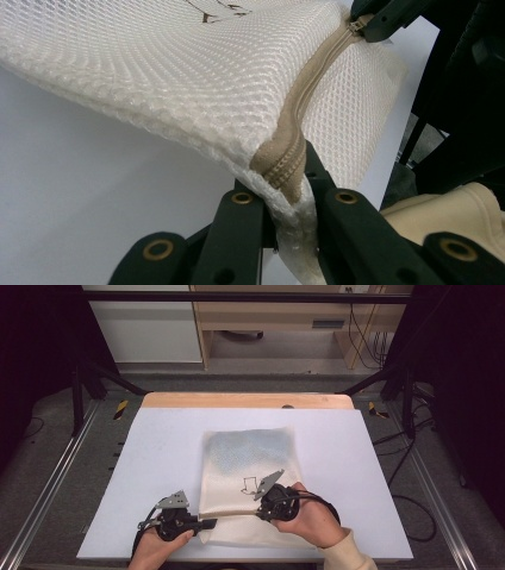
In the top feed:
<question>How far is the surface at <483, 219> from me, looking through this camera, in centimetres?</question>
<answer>~18.7cm.</answer>
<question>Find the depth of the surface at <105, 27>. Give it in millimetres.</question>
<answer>~140mm.</answer>
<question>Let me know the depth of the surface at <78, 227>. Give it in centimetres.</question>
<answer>~10.2cm.</answer>
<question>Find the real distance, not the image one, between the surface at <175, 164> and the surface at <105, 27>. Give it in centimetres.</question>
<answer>~8.6cm.</answer>
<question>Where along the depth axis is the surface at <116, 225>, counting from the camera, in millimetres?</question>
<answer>~107mm.</answer>
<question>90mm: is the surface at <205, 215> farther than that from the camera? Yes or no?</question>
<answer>Yes.</answer>
